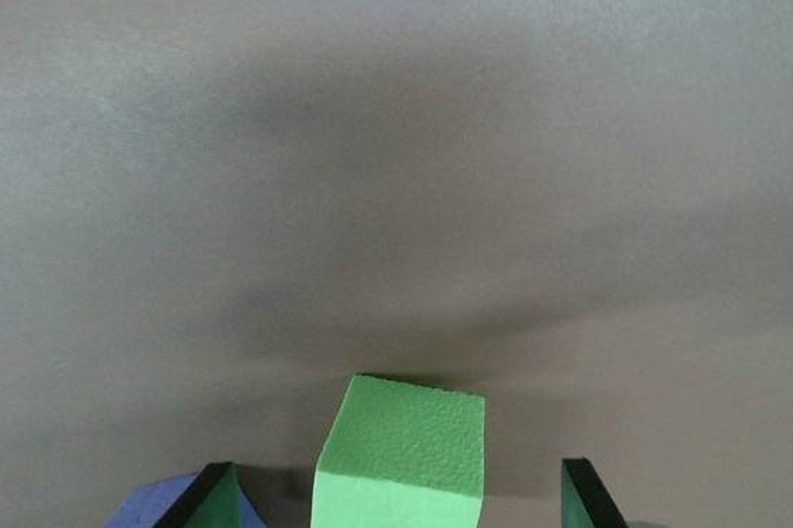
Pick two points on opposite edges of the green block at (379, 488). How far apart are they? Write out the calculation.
Actual span ≈ 5.9 cm
Opposite edges: (315, 476), (480, 507)
Apparent span = sqrt((480 - 315)^2 + (507 - 476)^2) = 168 px
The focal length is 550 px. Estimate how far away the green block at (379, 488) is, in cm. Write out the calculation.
Distance = focal length * actual span / apparent span = 550 * 5.9 / 168 = 19.3 cm
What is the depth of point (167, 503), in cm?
26.1
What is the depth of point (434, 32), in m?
0.187
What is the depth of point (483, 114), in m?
0.196
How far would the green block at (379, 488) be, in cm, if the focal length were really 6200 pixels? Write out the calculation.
Distance = focal length * actual span / apparent span = 6200 * 5.9 / 168 = 217.7 cm
